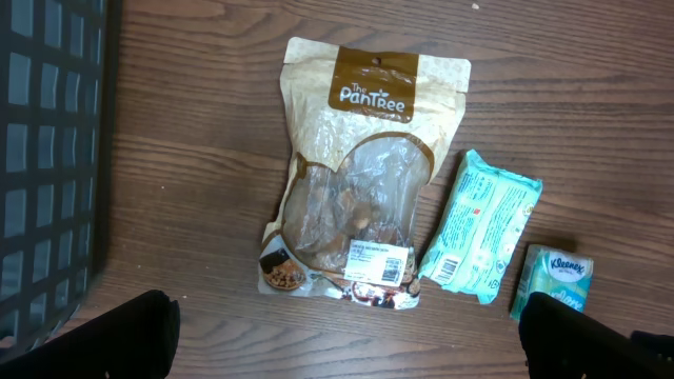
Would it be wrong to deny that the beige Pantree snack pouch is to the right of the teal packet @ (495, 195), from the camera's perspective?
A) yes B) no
B

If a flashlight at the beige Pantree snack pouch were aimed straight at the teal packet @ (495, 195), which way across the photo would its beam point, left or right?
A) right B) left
A

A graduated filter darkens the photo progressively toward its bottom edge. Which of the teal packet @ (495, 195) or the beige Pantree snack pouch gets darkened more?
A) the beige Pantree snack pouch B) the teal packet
B

